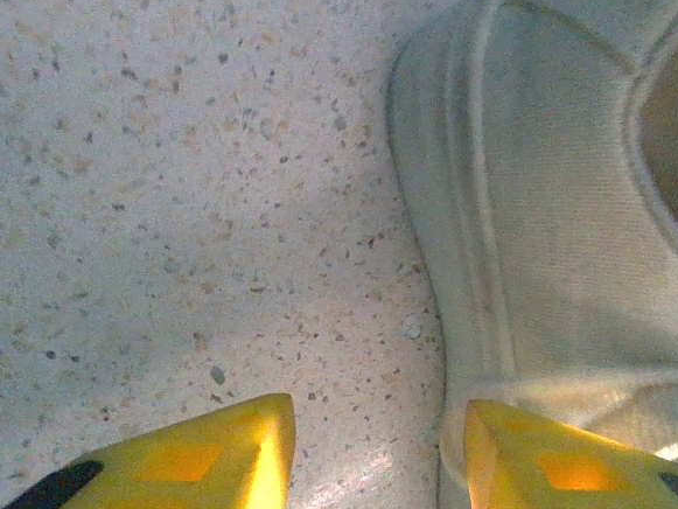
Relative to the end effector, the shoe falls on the right.
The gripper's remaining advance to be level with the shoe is 2 centimeters.
